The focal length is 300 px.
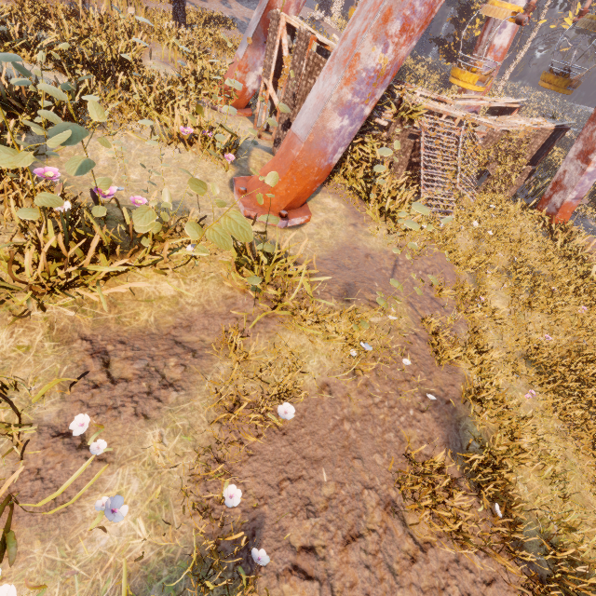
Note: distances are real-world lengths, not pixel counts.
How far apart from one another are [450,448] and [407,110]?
11.2 metres

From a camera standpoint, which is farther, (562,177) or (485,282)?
(562,177)

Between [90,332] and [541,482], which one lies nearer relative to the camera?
[90,332]

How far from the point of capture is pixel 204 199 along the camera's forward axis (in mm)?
8680

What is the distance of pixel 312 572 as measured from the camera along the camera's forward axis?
3680 millimetres

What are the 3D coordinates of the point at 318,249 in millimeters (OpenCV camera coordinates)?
(625, -1459, 8891)

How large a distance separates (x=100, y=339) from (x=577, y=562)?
8.28 meters

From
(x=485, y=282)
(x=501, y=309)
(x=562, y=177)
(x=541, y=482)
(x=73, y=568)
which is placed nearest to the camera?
(x=73, y=568)

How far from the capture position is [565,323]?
945cm

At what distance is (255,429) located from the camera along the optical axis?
15.0ft

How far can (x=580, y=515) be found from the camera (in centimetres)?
529

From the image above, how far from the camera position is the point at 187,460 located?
3910mm

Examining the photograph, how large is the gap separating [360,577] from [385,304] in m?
3.93

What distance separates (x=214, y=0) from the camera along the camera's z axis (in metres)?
24.3

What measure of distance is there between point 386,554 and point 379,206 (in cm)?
908

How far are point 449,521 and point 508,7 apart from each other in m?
16.2

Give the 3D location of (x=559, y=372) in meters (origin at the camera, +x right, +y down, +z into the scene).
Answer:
(7.30, 2.07, 8.33)

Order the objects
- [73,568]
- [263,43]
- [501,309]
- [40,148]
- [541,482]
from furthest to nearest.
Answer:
[263,43] > [501,309] > [40,148] > [541,482] > [73,568]

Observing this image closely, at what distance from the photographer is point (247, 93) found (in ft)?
45.0

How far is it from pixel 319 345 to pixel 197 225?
10.6 feet

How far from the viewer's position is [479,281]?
10258mm

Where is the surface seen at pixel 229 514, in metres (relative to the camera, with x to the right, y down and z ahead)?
(-0.87, 2.75, 3.78)

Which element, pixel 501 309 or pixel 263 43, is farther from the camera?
pixel 263 43
